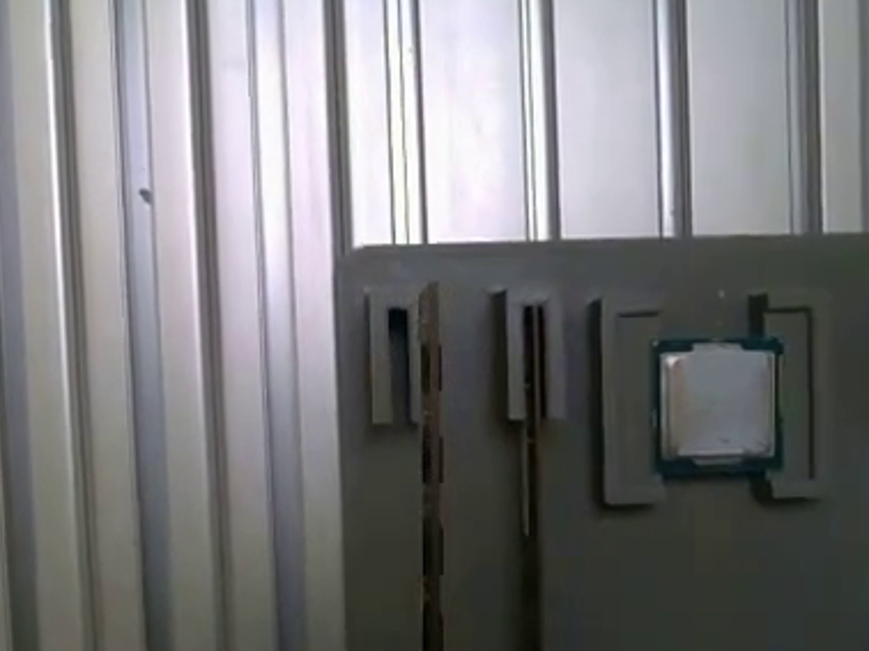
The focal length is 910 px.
Operator: width check, the square silver processor vs 5.1 cm: is it wider
Answer yes or no.
Robot: no
